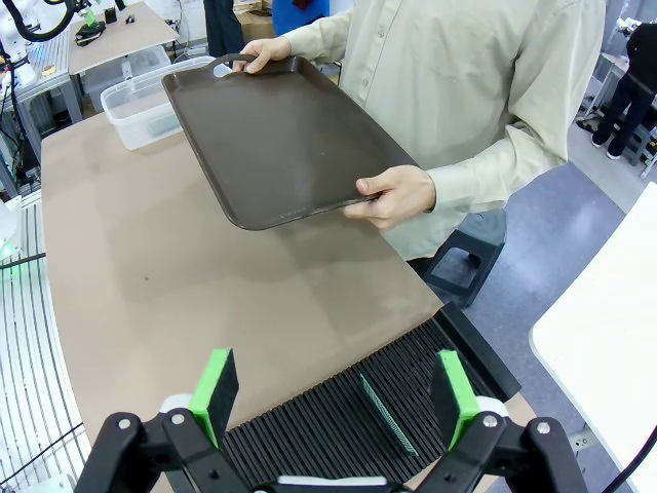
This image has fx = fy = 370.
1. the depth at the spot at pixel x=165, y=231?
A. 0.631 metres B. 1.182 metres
A.
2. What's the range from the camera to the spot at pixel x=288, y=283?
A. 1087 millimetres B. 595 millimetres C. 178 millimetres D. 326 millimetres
B.
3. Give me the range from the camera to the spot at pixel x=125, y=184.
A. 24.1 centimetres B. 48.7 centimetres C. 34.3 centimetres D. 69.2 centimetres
D.
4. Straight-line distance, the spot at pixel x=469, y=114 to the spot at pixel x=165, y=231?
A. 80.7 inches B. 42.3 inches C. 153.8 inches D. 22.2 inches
D.
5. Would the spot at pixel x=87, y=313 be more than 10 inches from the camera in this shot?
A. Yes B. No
A.
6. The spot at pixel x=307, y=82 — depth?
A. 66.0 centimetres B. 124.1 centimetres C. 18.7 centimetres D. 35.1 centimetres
A.
